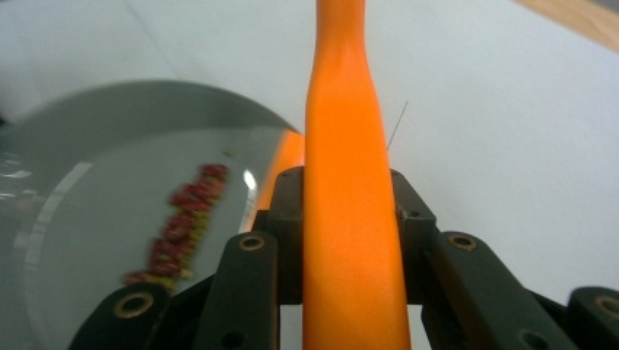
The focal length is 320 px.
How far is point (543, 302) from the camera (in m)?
0.062
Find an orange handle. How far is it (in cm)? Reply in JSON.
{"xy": [355, 318], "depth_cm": 6.6}
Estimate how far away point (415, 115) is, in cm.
22.2
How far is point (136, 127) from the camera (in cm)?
21.8
